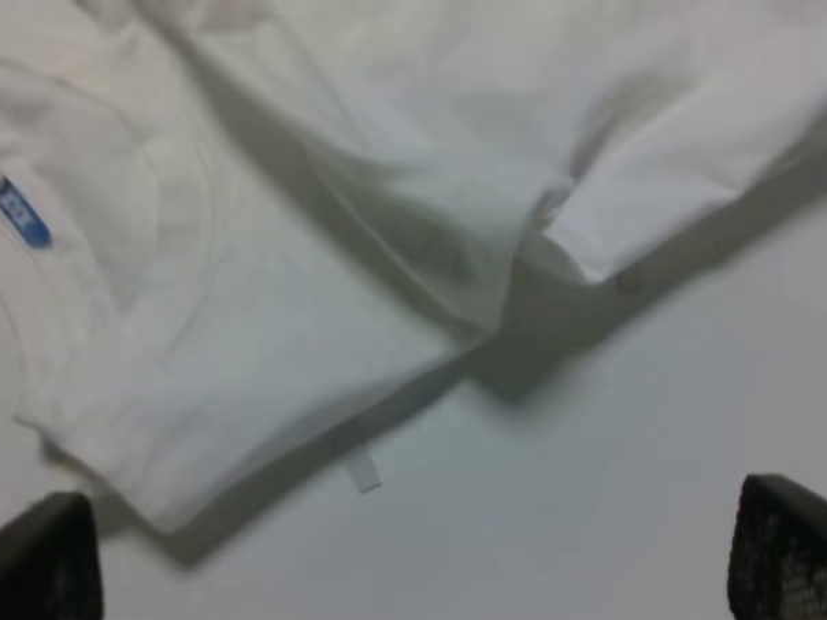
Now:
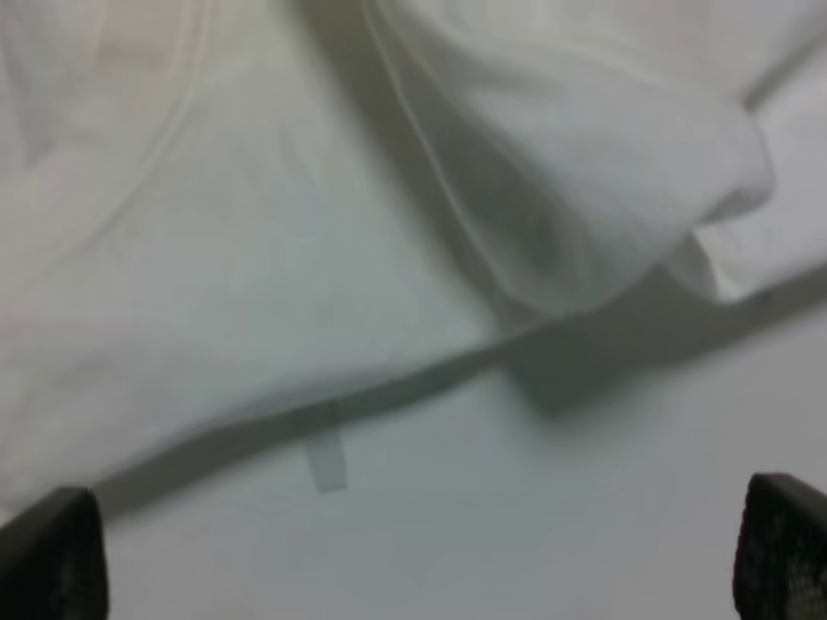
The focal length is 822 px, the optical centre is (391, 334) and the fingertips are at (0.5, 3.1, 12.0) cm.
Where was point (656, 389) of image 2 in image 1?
[580, 369]
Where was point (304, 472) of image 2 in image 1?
[347, 483]
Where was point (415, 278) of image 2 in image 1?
[389, 322]
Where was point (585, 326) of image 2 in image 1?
[518, 334]
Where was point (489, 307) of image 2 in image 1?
[444, 329]
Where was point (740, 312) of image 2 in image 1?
[621, 302]
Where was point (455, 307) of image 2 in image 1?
[422, 336]
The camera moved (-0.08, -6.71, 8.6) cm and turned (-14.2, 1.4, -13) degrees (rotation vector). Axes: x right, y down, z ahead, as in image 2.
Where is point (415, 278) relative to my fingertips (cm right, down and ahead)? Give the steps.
Match in image 1: (389, 322)
Lens distortion: small
Corrected for the turn = (389, 322) rotated by (14.2, -1.4, 13) degrees = (395, 112)
Disparity in y = 112 - 278 = -166 px
Pixels from centre = 112 - 334 = -222 px
Depth = (focal length * move down - pixels from centre * move ahead) / disparity = (822 * (-6.71) - (-222) * 8.6) / (-166) = (-5515.62 - (-1909.2)) / (-166) = -3606.42 / (-166) = 21.7 cm
Right of the camera = (x - centre x) * depth / focal length = (415 - 391) * 21.7 / 822 = 0.6 cm
Down from the camera = (y - centre y) * depth / focal length = (278 - 334) * 21.7 / 822 = -1.5 cm
Offset = (right, down, depth) - fingertips = (0.6, -1.5, 21.7) - (0.5, 3.1, 12.0) = (0.1, -4.6, 9.7) cm
Is that point where the fingertips would close? no
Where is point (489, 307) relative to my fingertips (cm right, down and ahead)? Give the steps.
Match in image 1: (444, 329)
Lens distortion: small
Corrected for the turn = (444, 329) rotated by (14.2, -1.4, 13) degrees = (449, 133)
Disparity in y = 133 - 307 = -174 px
Pixels from centre = 133 - 334 = -201 px
Depth = (focal length * move down - pixels from centre * move ahead) / disparity = (822 * (-6.71) - (-201) * 8.6) / (-174) = (-5515.62 - (-1728.6)) / (-174) = -3787.02 / (-174) = 21.8 cm
Right of the camera = (x - centre x) * depth / focal length = (489 - 391) * 21.8 / 822 = 2.6 cm
Down from the camera = (y - centre y) * depth / focal length = (307 - 334) * 21.8 / 822 = -0.7 cm
Offset = (right, down, depth) - fingertips = (2.6, -0.7, 21.8) - (0.5, 3.1, 12.0) = (2.1, -3.8, 9.8) cm
Is that point where the fingertips would close? no
